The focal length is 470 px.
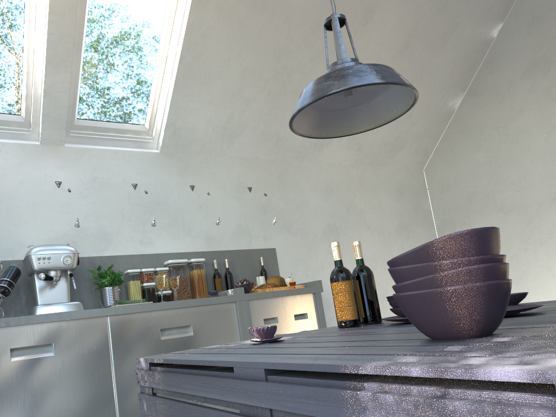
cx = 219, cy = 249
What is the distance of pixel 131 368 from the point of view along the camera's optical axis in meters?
3.06

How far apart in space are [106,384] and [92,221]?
130 centimetres

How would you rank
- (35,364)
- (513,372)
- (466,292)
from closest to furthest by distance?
(513,372), (466,292), (35,364)

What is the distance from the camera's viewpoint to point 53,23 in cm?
316

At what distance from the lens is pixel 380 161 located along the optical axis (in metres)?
5.37

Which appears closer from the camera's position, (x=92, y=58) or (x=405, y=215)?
(x=92, y=58)

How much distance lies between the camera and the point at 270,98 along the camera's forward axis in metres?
4.24

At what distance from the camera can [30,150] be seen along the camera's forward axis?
11.7 feet

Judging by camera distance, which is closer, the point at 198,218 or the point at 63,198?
the point at 63,198

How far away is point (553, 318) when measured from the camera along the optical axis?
1162mm

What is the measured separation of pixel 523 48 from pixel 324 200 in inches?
97.6

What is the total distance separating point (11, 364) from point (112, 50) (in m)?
2.36

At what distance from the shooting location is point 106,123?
3.90m

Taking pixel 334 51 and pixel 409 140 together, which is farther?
pixel 409 140

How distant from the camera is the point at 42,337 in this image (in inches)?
112

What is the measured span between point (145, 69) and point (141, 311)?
76.9 inches

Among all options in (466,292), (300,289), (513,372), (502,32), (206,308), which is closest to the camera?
(513,372)

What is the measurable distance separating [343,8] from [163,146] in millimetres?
1930

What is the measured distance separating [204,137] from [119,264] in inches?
54.4

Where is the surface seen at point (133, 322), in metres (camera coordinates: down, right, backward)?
(0.49, -0.57, -3.13)

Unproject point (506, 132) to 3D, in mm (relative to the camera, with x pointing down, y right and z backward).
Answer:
(-1206, 2990, -4926)

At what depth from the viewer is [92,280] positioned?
3.58 meters

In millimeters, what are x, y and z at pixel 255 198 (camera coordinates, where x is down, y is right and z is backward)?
(-472, 346, -4485)
